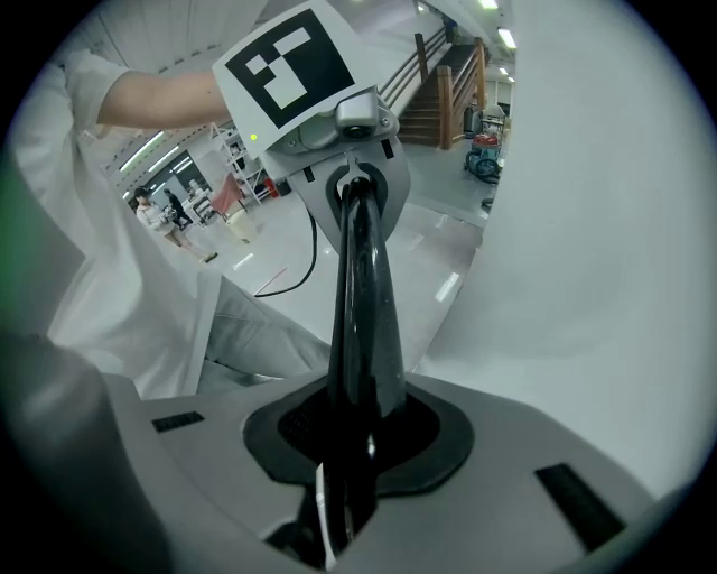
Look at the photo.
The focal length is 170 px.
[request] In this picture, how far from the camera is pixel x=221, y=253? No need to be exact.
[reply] approx. 225 cm
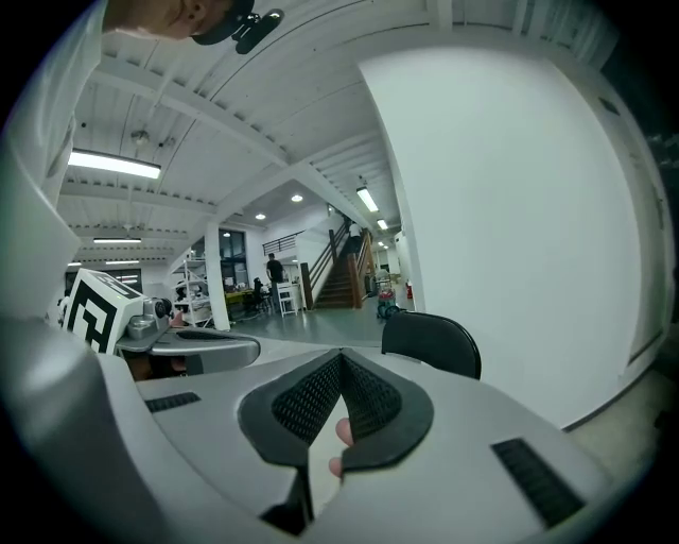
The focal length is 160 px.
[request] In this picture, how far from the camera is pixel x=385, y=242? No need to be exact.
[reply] approx. 487 cm
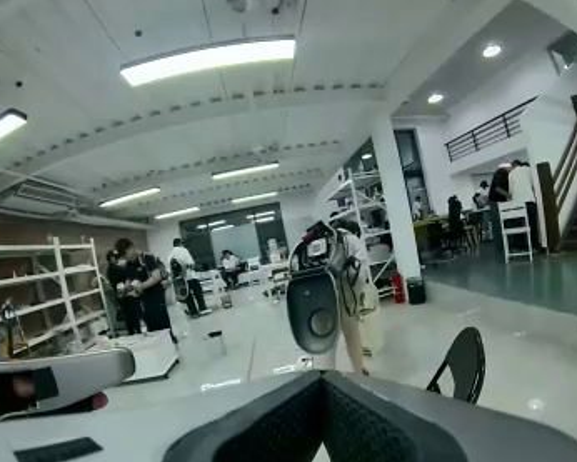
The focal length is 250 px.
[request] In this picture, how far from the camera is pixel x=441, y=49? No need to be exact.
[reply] approx. 184 cm
